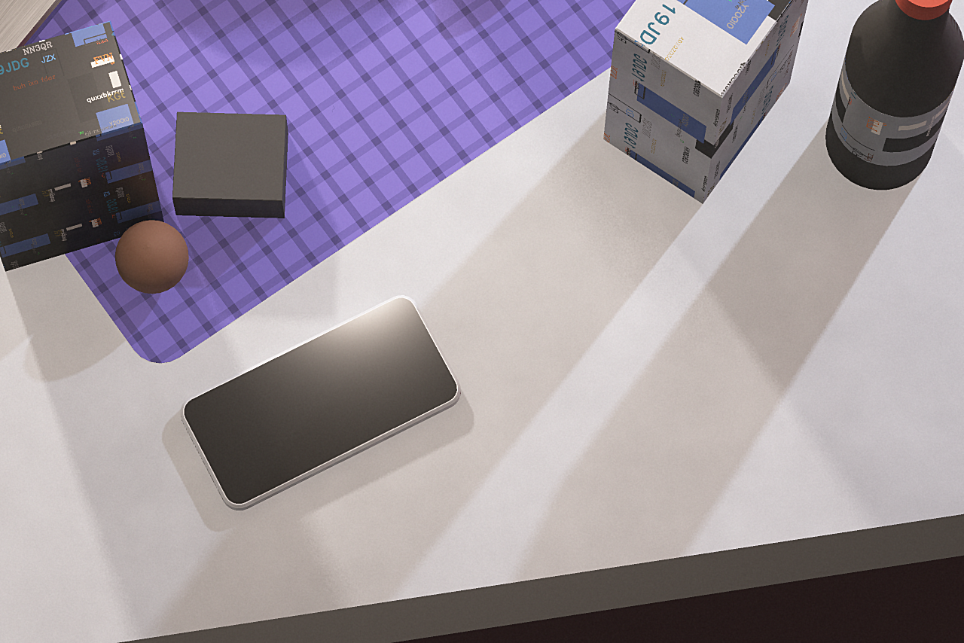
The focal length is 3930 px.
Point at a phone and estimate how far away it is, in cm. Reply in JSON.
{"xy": [320, 402], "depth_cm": 211.5}
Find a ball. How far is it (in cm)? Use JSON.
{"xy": [151, 257], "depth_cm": 210.7}
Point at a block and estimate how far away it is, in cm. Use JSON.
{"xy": [230, 165], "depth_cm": 213.3}
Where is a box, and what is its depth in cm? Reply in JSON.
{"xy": [697, 82], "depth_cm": 200.4}
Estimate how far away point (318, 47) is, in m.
2.19
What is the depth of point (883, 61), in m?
2.01
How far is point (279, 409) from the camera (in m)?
2.11
